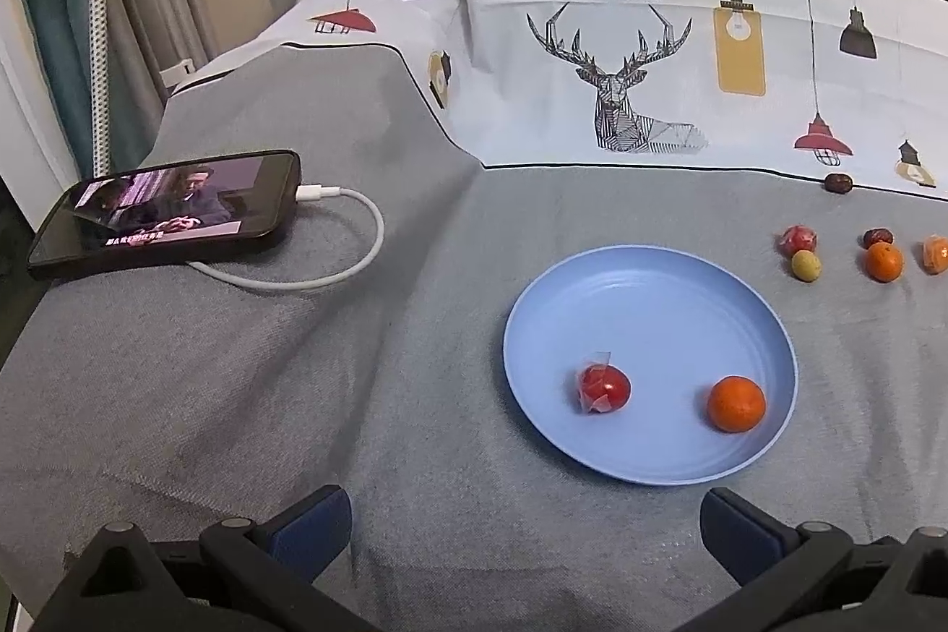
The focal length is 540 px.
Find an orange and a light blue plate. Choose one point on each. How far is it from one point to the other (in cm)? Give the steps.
Orange: at (736, 403), depth ≈ 31.4 cm
Light blue plate: at (617, 284), depth ≈ 40.1 cm
Gap across the image ≈ 10.4 cm
Depth gap = 40.1 - 31.4 = 8.7 cm
Distance = sqrt(gap across the image^2 + depth gap^2) = sqrt(10.4^2 + 8.7^2) = 13.6 cm
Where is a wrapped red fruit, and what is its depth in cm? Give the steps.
Position in the image: (604, 389)
Opposite edges: (576, 387), (631, 387)
Size in the image = 631 - 576 = 55 px
True size ≈ 3.4 cm
Depth = focal length * true size / size in the image = 540 * 3.4 / 55 = 33.4 cm
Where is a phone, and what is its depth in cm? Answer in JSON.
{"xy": [169, 212], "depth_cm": 21.9}
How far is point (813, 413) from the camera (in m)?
0.334
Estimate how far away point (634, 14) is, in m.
0.518
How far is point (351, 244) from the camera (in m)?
0.266
